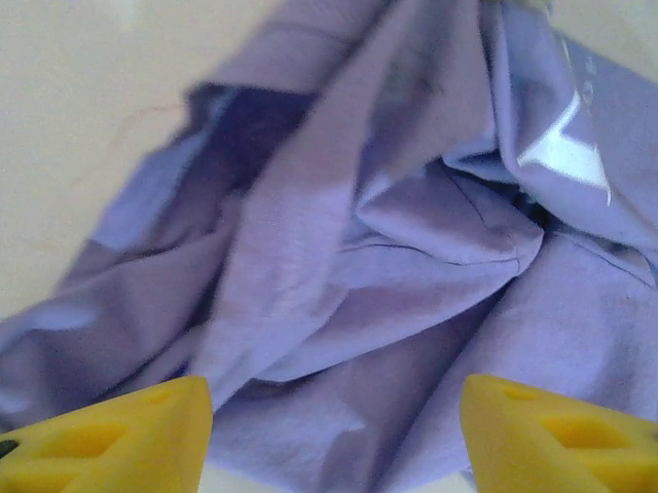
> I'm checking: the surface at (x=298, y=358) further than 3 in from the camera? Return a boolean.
true
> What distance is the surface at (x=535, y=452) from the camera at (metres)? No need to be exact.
approx. 0.06 m
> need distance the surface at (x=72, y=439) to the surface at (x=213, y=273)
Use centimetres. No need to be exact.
approx. 12 cm
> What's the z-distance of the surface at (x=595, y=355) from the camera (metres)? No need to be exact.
approx. 0.19 m
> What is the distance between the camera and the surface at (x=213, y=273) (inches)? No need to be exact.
approx. 7 in
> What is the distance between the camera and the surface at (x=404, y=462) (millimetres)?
approx. 182 mm
